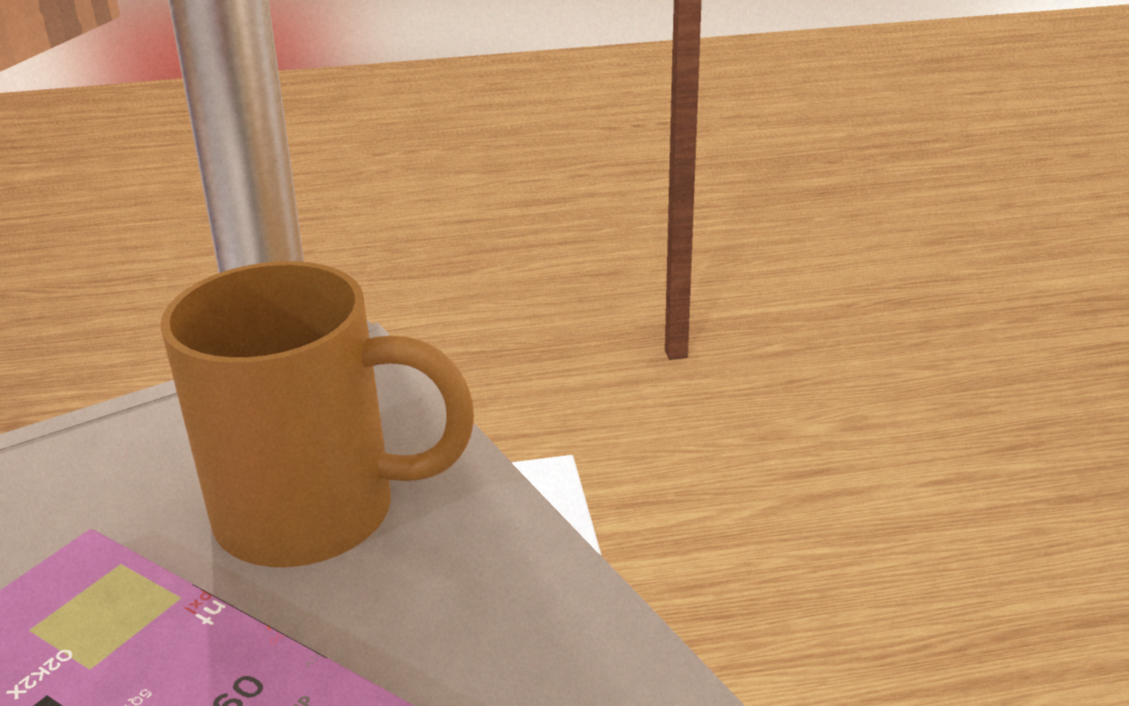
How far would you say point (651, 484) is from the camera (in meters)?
2.616

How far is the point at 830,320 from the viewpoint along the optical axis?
10.494 feet

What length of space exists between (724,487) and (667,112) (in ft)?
7.671

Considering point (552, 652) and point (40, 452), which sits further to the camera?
point (40, 452)

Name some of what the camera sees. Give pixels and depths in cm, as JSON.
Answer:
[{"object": "mug", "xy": [295, 409], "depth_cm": 38.4}]

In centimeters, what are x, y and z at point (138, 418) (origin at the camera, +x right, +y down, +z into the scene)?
(-18.6, 2.9, 49.9)

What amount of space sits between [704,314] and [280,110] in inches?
104.67

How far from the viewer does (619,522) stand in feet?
8.232

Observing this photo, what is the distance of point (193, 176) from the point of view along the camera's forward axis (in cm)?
415.2

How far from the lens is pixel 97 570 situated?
401mm

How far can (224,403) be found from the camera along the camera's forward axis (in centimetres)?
38.0

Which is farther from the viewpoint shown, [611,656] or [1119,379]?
[1119,379]

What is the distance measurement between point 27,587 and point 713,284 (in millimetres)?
3071

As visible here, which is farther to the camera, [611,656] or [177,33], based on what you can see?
[177,33]

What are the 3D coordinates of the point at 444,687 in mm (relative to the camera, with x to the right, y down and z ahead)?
(-39, 108, 369)

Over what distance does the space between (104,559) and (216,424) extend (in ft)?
0.227

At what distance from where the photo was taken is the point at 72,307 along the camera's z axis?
3371 mm

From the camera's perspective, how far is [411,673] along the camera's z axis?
37.4 centimetres
